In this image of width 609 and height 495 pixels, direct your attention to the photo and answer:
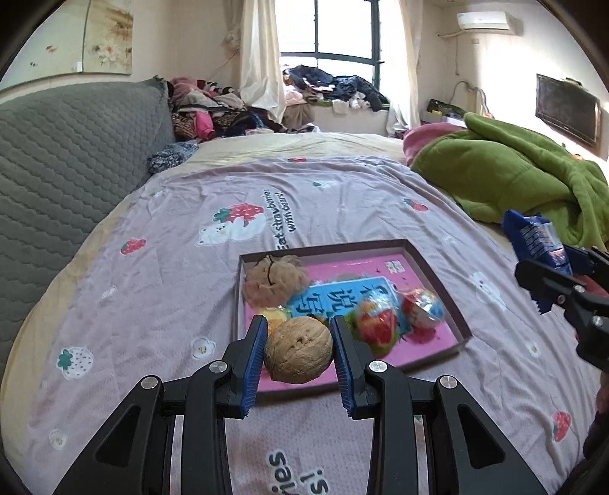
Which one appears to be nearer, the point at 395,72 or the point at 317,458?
the point at 317,458

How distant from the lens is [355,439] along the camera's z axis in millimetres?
184

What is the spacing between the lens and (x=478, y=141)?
50.1cm

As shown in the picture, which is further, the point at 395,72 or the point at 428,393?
the point at 395,72

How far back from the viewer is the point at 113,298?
0.32 metres

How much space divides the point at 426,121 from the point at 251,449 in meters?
3.38

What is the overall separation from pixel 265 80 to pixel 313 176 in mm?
1873

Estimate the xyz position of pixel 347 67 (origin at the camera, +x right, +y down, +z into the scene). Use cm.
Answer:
(65.4, -269.7, 239.9)

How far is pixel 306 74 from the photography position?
224.1cm

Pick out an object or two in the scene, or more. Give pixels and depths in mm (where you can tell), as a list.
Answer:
- shallow rectangular tray (434, 281): 330 mm
- fluffy green blanket (514, 179)
- quilted grey headboard (57, 160)
- pink strawberry-print bedsheet (152, 305): 316 mm
- walnut (298, 349): 96 mm

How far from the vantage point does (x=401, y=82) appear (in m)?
1.99

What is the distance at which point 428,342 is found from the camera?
27.1 cm

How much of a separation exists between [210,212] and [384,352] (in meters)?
0.48

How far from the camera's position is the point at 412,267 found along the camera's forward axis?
37.9 centimetres

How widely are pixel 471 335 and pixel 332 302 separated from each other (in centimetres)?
20.7

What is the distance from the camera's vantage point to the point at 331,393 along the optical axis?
0.23m

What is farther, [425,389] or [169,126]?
[169,126]

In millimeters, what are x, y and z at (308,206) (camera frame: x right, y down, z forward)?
(18, -127, 543)
